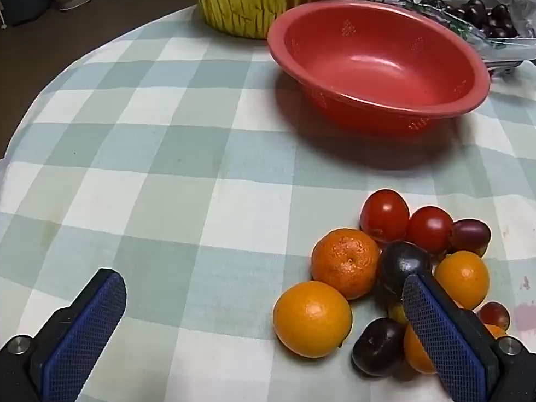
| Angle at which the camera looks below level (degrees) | 55° |
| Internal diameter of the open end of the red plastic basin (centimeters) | 18 centimeters |
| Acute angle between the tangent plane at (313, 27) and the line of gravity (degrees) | 21° |
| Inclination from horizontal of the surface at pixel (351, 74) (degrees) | 3° |
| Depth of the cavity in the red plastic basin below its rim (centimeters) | 6 centimeters |
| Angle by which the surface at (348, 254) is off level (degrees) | 12° |
